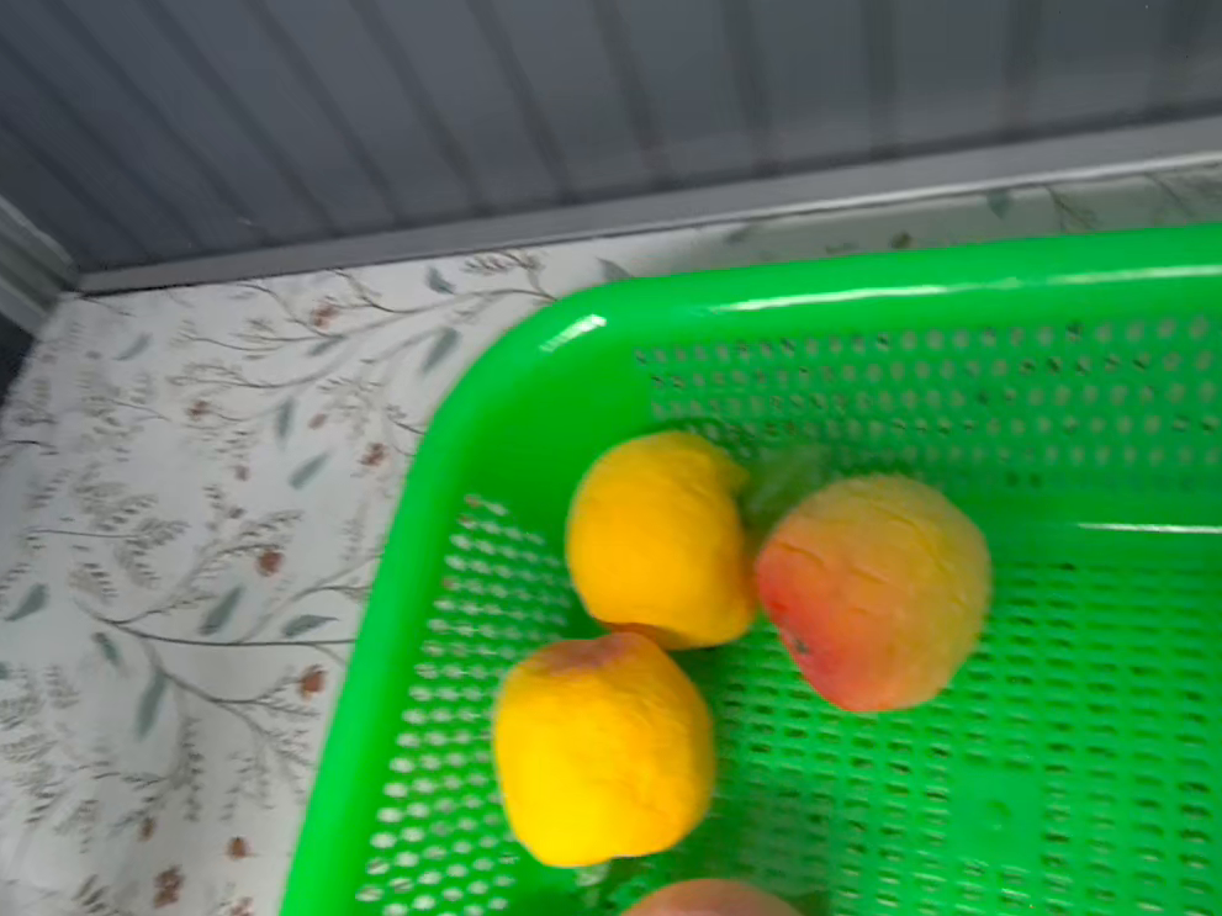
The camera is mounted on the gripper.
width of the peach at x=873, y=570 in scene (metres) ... 0.060
